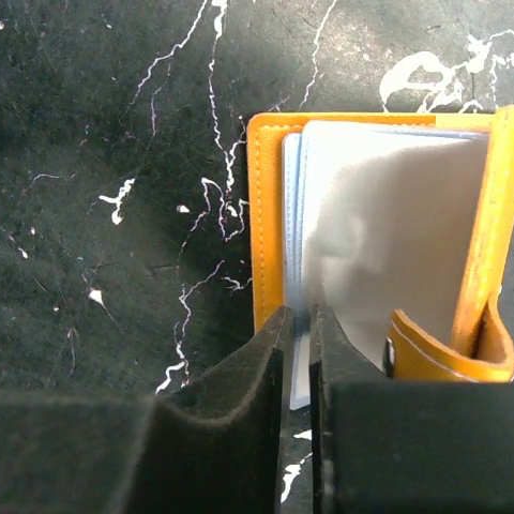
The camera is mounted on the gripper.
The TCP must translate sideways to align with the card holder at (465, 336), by 44 millimeters to the right.
